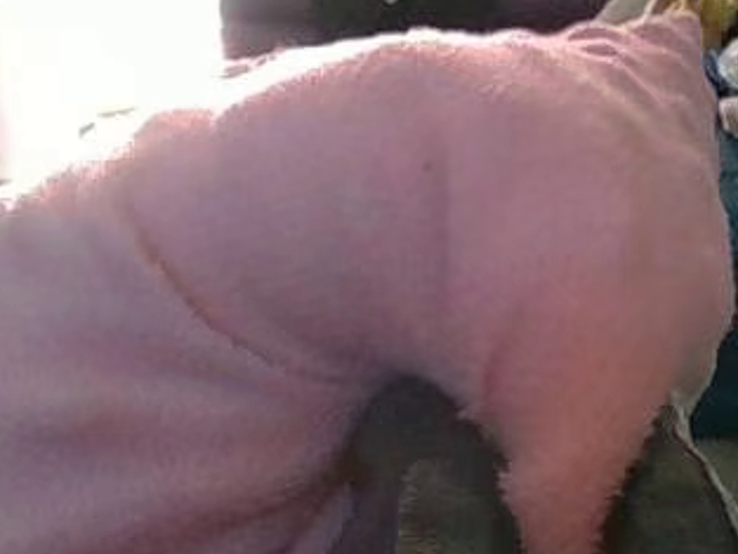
Input: Could you tell me how far apart pixel <45, 236> and pixel <22, 241> really are?
Output: about 0.003 meters
Input: Could you tell me how far apart pixel <456, 229> and pixel <262, 526> really are?
Output: about 0.036 meters
Input: Could you tell me how far apart pixel <29, 340> and pixel <180, 439> really are?
Output: about 0.020 meters
Input: depth from camera for pixel <180, 439>
Output: about 0.095 meters
Input: quick check: pixel <470, 508> or pixel <29, 340> closer to cam?
Output: pixel <470, 508>
